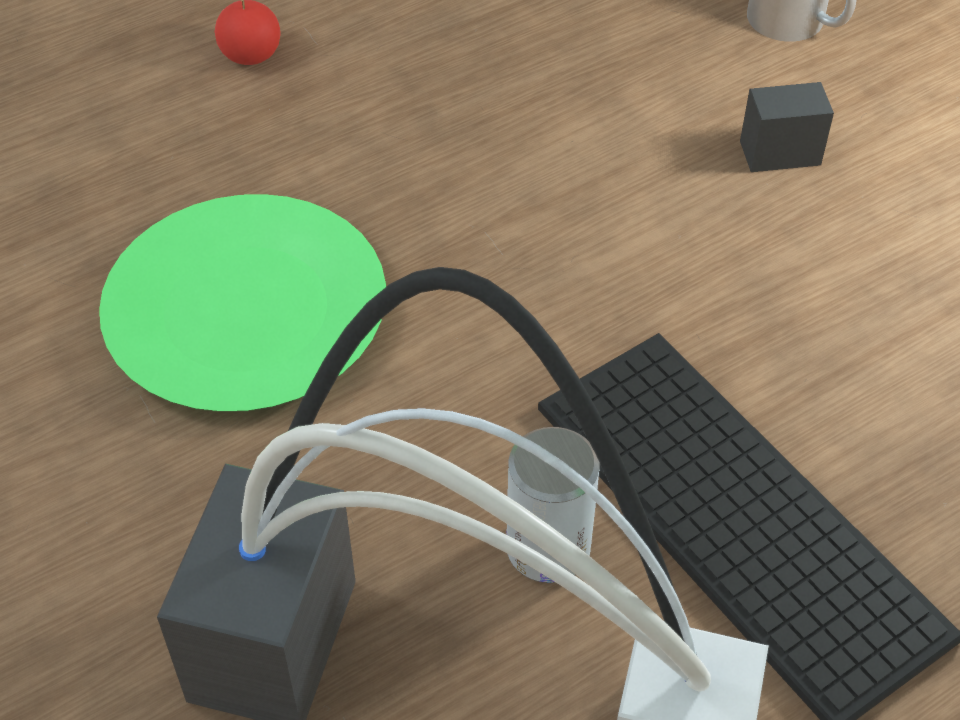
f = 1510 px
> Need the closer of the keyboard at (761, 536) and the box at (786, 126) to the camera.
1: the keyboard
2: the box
1
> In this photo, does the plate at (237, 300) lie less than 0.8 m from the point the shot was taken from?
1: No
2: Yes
1
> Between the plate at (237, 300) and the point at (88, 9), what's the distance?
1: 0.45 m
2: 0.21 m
1
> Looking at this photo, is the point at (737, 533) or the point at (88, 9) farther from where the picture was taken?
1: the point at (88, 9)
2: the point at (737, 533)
1
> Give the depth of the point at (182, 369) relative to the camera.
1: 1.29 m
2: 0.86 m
1
